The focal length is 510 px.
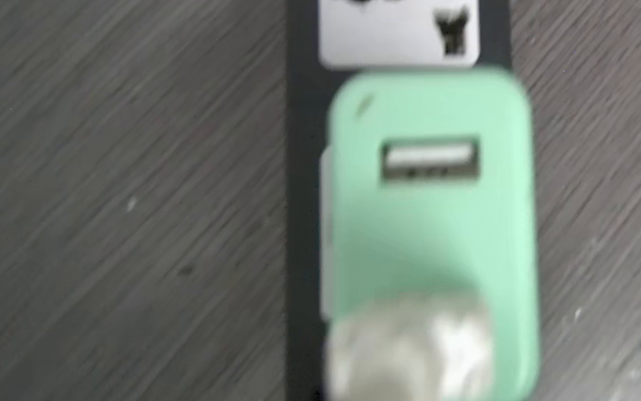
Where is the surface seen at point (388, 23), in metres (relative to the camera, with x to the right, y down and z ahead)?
(0.016, -0.040, 0.121)

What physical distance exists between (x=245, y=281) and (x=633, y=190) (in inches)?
4.12

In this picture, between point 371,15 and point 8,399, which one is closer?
point 371,15

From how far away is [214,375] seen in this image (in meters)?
0.143

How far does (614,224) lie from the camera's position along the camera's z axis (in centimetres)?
12.4

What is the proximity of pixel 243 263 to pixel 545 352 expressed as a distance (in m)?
0.081

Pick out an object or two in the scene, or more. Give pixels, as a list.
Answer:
- USB plug (413, 351)
- green adapter (436, 233)

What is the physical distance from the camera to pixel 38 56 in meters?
0.153

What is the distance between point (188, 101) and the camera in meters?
0.146

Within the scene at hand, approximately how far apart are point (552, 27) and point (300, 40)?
0.067 m

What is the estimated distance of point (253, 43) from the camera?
143 millimetres

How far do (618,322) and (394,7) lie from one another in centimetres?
9.7

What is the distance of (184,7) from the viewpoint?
147 mm

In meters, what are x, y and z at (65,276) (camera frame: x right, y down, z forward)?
(-0.057, 0.016, 0.150)

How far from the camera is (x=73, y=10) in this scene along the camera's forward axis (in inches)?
5.98

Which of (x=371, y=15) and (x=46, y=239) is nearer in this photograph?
(x=371, y=15)

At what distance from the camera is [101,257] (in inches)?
5.86
